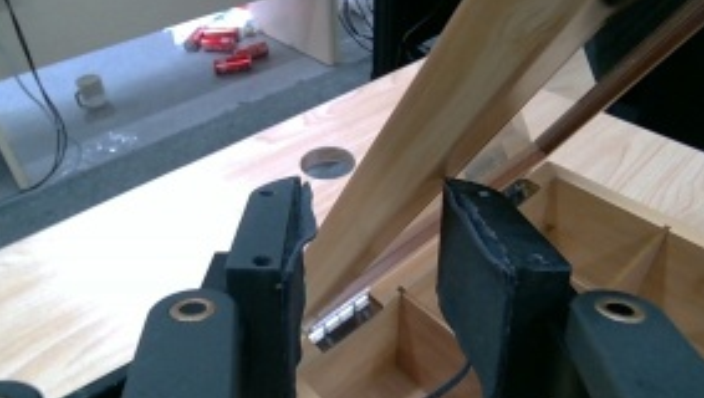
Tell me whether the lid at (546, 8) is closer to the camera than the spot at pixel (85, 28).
yes

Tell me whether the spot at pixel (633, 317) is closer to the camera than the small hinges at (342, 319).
yes

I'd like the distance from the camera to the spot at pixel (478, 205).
About 0.093 m.

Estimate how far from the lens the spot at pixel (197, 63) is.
2.182 m or so.

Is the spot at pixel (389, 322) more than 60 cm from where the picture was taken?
no

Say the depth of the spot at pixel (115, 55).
Around 2.257 m.

